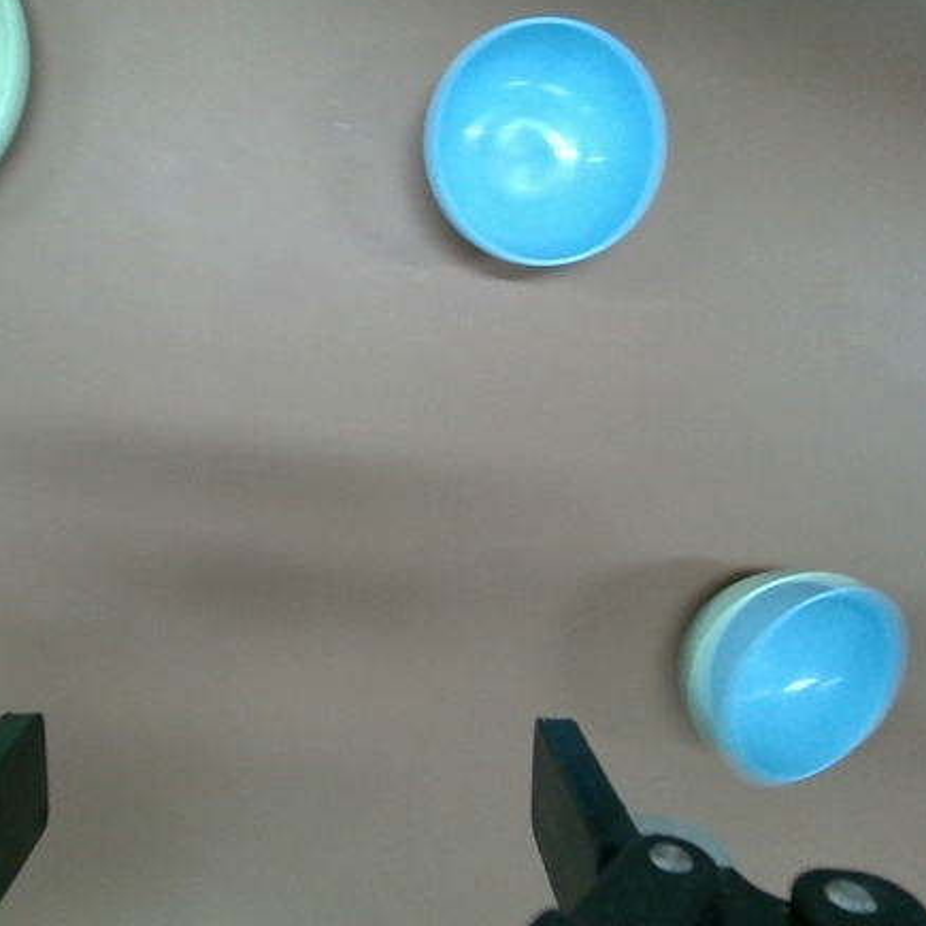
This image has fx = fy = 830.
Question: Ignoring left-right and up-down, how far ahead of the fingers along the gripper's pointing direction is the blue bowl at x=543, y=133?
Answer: 36.0 centimetres

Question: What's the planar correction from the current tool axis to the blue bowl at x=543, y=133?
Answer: right: 13.1 centimetres / up: 21.0 centimetres

